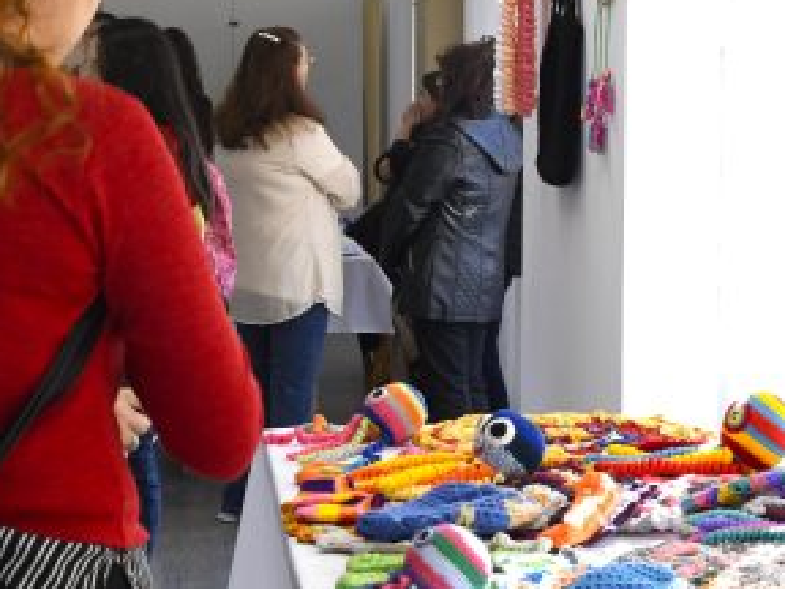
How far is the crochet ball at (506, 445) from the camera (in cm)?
242.8
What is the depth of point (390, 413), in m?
2.654
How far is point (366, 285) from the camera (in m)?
6.449
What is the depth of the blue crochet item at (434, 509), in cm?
217.8
